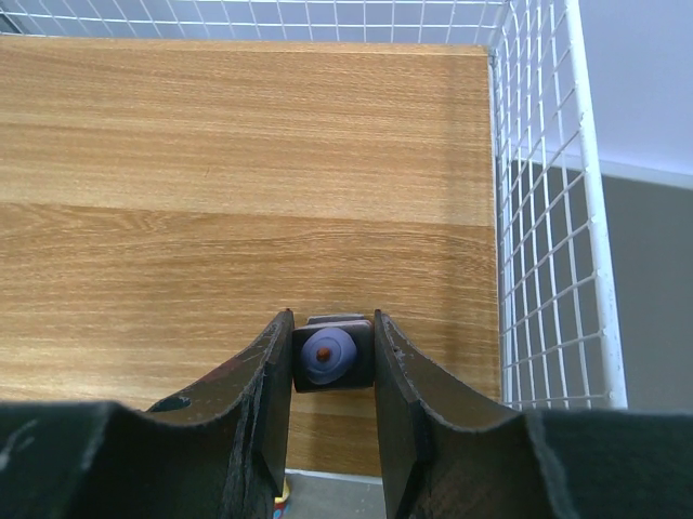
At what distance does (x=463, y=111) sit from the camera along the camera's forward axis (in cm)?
19.0

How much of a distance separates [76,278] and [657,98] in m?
0.631

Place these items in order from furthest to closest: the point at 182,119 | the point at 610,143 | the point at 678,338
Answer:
the point at 610,143 → the point at 678,338 → the point at 182,119

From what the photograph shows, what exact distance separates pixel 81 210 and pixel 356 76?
0.450ft

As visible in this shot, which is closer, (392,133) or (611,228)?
(392,133)

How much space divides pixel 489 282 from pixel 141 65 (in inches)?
7.62

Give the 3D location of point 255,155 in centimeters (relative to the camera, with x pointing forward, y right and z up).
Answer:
(18.7, -4.0, 4.8)

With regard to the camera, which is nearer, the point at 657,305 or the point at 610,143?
the point at 657,305

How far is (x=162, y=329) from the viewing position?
163 mm

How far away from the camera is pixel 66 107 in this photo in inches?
7.90

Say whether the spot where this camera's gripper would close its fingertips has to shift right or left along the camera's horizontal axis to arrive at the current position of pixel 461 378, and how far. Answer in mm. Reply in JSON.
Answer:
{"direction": "right", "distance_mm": 45}

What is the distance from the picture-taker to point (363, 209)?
6.93 inches

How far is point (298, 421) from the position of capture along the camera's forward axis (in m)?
0.063

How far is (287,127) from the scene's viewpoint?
19.1 cm

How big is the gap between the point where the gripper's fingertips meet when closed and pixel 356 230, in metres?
0.042

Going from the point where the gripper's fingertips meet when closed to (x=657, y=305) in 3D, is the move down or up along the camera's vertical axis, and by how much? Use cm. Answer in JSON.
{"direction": "down", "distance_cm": 3.7}

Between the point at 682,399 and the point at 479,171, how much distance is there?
54.9 centimetres

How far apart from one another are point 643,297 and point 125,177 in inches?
25.16

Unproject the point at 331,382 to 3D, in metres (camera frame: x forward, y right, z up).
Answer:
(0.125, -0.004, -0.035)

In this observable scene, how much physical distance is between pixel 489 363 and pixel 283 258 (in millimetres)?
88

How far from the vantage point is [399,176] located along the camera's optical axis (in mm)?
180

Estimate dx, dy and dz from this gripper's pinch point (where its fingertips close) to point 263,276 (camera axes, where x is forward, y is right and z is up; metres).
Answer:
(0.019, -0.029, 0.015)

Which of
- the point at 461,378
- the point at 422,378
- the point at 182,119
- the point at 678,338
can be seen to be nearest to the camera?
the point at 422,378

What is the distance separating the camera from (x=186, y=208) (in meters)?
0.180

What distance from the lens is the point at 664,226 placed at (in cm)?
60.3

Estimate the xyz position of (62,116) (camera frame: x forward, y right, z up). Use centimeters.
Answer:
(19.9, -13.5, 7.0)

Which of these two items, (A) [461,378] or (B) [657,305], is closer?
(A) [461,378]
